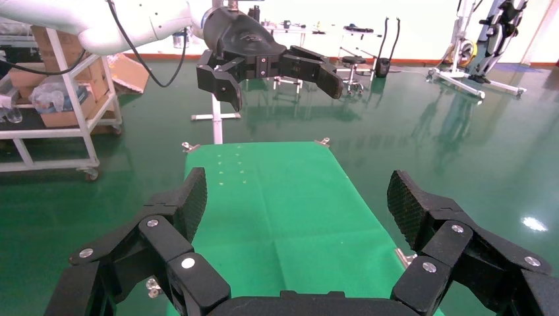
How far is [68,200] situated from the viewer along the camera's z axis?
1.48 meters

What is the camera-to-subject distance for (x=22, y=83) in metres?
1.54

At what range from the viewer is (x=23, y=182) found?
1.61 metres

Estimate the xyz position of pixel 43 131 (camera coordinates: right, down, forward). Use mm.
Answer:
(-1233, -155, 1473)

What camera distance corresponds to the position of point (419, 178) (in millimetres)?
1848

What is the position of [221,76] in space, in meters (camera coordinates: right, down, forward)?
(-0.056, -0.080, 0.270)

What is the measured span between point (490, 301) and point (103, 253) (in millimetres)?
126

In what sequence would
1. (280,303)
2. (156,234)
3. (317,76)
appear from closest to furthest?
(280,303) → (156,234) → (317,76)

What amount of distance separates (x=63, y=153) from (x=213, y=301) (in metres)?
2.12

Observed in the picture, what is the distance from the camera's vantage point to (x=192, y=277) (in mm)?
78

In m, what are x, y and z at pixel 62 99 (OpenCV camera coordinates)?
(-1.112, -0.312, 1.444)

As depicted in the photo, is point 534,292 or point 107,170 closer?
point 534,292

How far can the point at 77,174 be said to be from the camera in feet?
5.47

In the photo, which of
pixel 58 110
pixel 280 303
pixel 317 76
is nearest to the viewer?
pixel 280 303

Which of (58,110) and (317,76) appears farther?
(58,110)

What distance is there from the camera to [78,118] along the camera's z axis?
4.839 feet

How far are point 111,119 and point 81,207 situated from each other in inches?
31.81

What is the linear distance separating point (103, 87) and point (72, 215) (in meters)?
0.91

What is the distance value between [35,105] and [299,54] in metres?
1.68

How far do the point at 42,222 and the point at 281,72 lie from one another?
158.5 centimetres

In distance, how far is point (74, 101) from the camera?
143.4 cm

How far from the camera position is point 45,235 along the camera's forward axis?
4.221ft

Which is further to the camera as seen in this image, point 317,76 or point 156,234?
point 317,76
